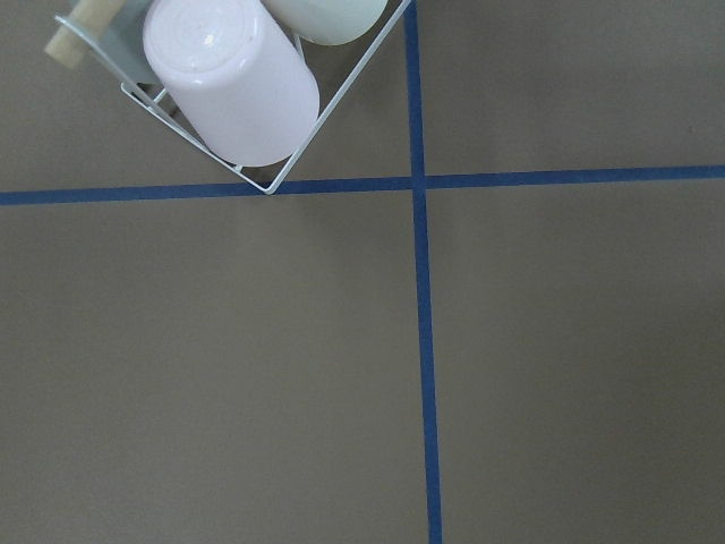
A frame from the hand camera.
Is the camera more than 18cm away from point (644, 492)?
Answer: yep
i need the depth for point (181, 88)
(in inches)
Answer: 9.2
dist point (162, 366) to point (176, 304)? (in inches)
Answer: 1.8
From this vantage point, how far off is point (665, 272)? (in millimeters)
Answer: 390
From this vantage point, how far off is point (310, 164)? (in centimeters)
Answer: 39.4
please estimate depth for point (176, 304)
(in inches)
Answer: 15.4
